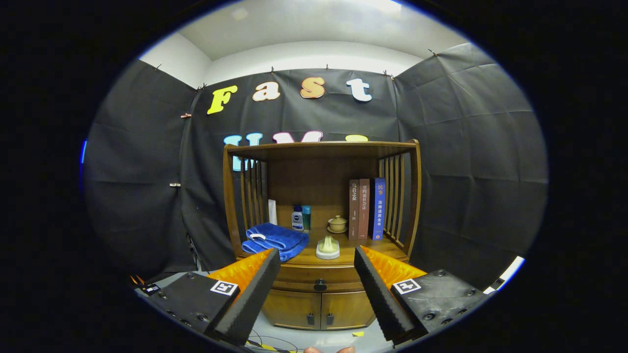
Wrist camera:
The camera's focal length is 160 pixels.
1. Which sits further from the lens, the point at x=203, y=270 or the wooden cabinet seen at x=321, y=206?
The point at x=203, y=270.
2. Between the point at x=310, y=129 and the point at x=320, y=88, what's the distance? Measure in centimeters. A rough figure will do. Don't use digits.
Forty-seven centimetres.
3. i need the depth for the point at x=268, y=225
Measure in centimeters. A rough figure will do. Don't use digits.
Fifty-six centimetres.
4. The small pale ornament is how far from the camera? Measure in centimeters. A rough figure will do. Don't use digits.
Forty-four centimetres.
5. Where in the image can you see the lidded cup?
x=337, y=224
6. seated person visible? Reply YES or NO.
NO.
